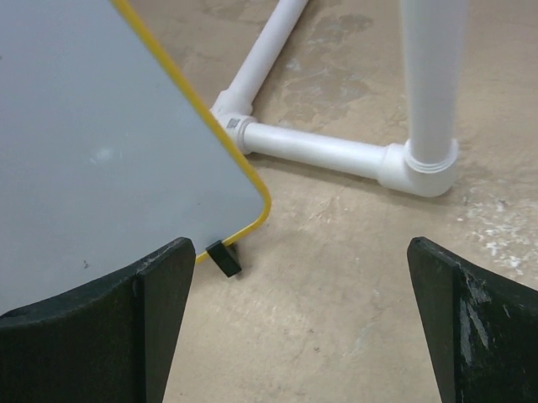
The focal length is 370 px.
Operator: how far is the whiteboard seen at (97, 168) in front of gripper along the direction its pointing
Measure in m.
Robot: 0.086 m
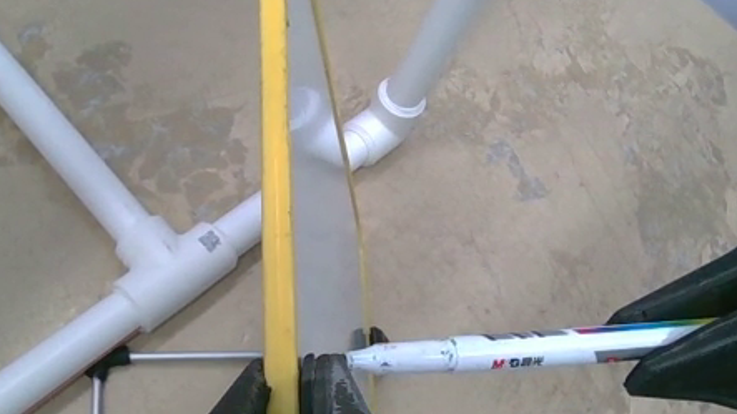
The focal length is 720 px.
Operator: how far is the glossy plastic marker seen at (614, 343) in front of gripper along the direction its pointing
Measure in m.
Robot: 0.032 m
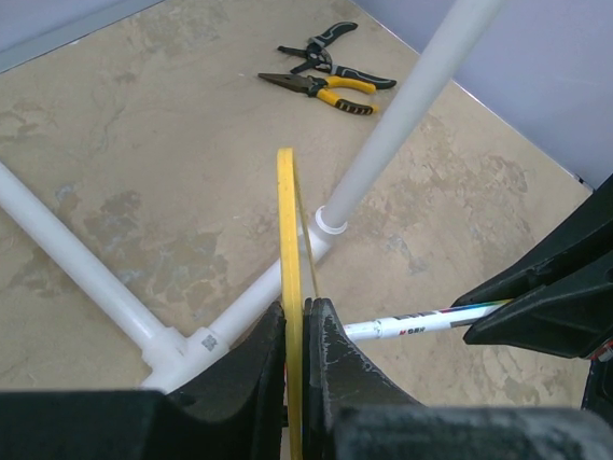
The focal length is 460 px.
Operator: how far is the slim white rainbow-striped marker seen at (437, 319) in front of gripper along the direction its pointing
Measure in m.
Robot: 0.044 m
